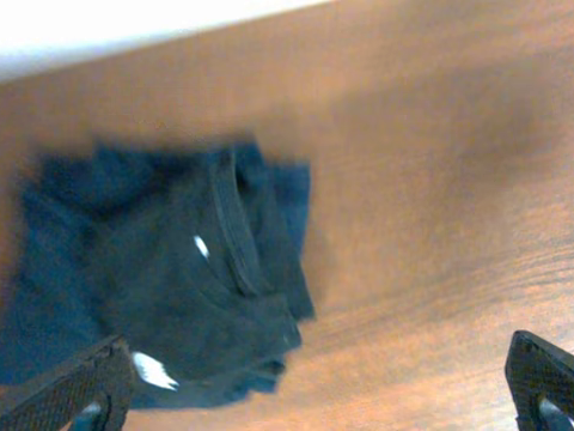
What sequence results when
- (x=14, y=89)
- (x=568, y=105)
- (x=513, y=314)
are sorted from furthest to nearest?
(x=14, y=89) → (x=568, y=105) → (x=513, y=314)

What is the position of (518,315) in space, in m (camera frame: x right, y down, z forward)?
(0.245, 0.106, 0.388)

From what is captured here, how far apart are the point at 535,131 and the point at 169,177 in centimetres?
41.7

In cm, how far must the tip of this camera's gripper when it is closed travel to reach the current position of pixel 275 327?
25.0

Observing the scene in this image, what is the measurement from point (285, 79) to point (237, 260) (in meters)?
0.247

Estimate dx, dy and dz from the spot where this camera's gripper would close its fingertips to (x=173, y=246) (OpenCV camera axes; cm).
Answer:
(-10.5, -0.7, 25.3)

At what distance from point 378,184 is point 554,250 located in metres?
0.206

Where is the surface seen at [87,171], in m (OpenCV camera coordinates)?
(-0.210, -0.046, 0.431)

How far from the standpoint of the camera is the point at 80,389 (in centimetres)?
7.9

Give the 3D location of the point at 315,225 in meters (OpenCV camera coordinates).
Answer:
(0.032, 0.011, 0.434)

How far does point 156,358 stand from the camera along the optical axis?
34.2cm

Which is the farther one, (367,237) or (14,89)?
(14,89)

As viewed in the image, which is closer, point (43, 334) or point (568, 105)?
point (43, 334)

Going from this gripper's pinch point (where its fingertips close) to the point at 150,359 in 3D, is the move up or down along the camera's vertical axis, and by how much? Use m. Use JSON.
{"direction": "down", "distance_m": 0.090}

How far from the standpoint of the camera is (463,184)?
42.5 cm

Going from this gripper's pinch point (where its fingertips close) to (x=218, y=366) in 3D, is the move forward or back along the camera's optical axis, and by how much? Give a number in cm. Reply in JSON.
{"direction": "forward", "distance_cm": 23.8}

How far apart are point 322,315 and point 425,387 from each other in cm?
12.8

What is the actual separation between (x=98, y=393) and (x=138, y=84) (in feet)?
1.572

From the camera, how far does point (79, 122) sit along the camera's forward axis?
0.493m

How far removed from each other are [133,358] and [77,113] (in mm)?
314

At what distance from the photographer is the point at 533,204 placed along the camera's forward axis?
0.411 meters

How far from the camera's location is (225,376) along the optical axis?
34.1cm

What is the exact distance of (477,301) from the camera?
39.6cm

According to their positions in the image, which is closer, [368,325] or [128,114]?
[368,325]

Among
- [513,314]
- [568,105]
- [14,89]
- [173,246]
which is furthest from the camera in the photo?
[14,89]

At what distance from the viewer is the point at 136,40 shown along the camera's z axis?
51.0 cm

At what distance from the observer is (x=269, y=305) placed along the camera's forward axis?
1.122 feet
